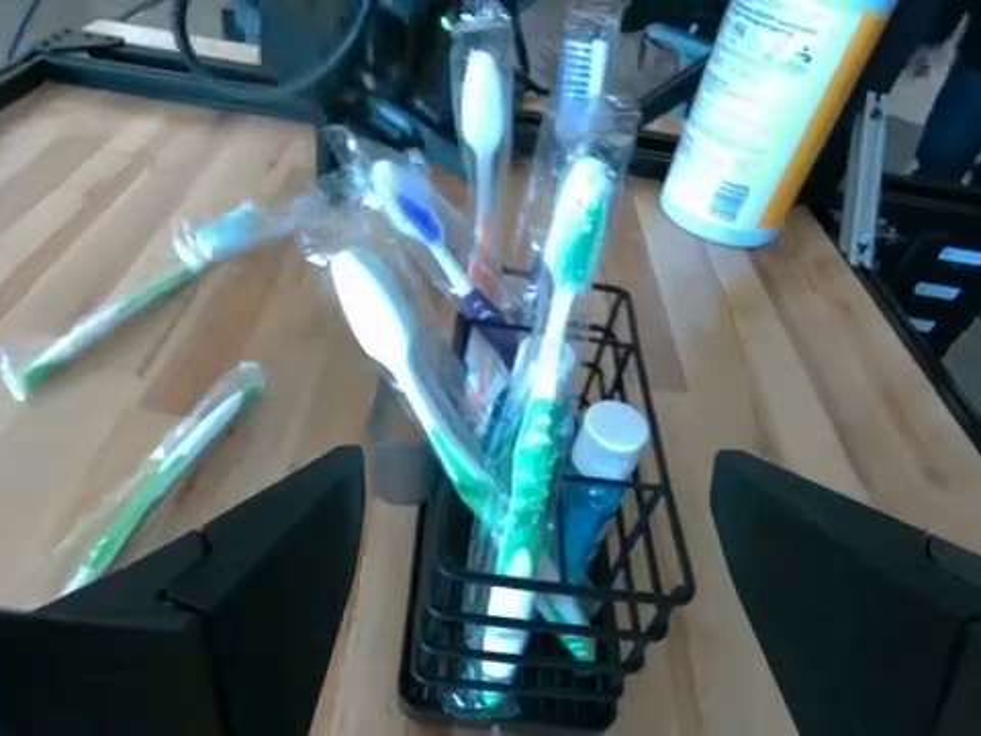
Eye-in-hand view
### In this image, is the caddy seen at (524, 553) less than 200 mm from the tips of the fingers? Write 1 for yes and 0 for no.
1

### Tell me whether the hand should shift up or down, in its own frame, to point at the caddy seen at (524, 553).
down

